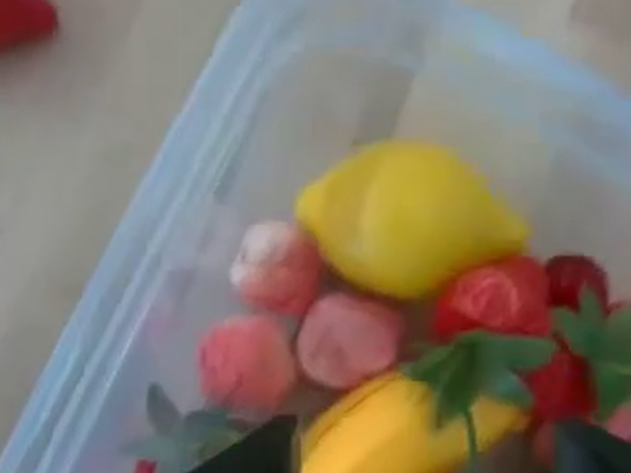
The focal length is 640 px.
Operator: Is the pink berry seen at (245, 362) more than 0.04m in width? Format: JSON
Robot: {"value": false}
Operator: Horizontally in the photo, is the path from the pink berry to the curved yellow banana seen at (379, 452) to the right or to the left? Format: JSON
Robot: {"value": "right"}
Operator: The curved yellow banana won't move. To reach it, does the pink berry go up or down in the image? Format: JSON
Robot: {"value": "down"}
